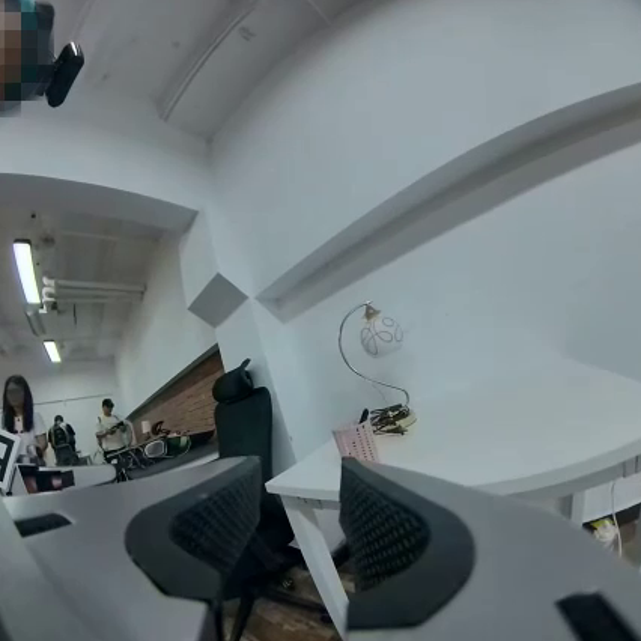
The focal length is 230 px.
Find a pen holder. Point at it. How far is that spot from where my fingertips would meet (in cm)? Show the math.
Where the fingertips would meet: pixel (286, 454), depth ≈ 10.7 cm
Pen holder: pixel (355, 438), depth ≈ 44.0 cm
Ahead = object depth − fingertip depth = 44.0 − 10.7 = 33.3 cm
Right of the fingertips ≈ 12.0 cm
Down from the fingertips ≈ 13.3 cm
Straight-line distance = √(ahead² + right² + down²) = √(33.3² + 12.0² + 13.3²) = 37.8 cm
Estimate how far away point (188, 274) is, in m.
1.301
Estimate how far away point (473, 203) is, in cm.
64.1
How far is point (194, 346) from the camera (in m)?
1.782
